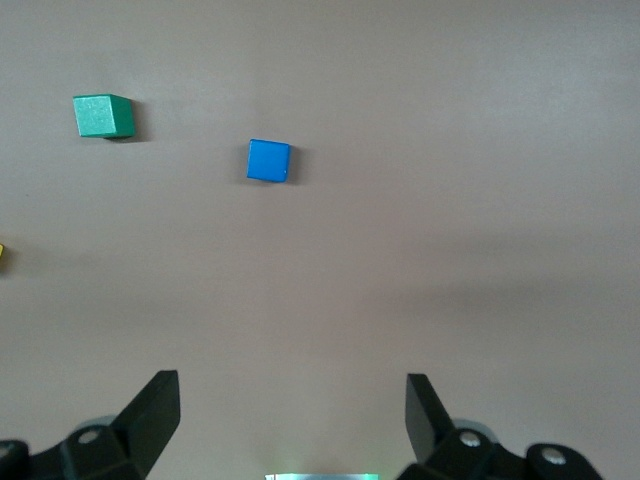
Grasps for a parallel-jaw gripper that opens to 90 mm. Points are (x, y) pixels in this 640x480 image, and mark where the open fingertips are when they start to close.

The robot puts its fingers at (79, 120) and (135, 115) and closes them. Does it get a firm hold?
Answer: Yes

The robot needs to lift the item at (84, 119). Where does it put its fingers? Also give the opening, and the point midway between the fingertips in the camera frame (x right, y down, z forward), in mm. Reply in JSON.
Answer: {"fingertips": [[95, 91], [103, 145]], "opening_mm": 71, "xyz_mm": [-302, -166, 521]}

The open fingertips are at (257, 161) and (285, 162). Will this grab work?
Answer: No

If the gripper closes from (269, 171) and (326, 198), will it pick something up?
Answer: No

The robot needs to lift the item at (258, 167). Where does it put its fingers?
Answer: [[244, 157], [297, 165]]

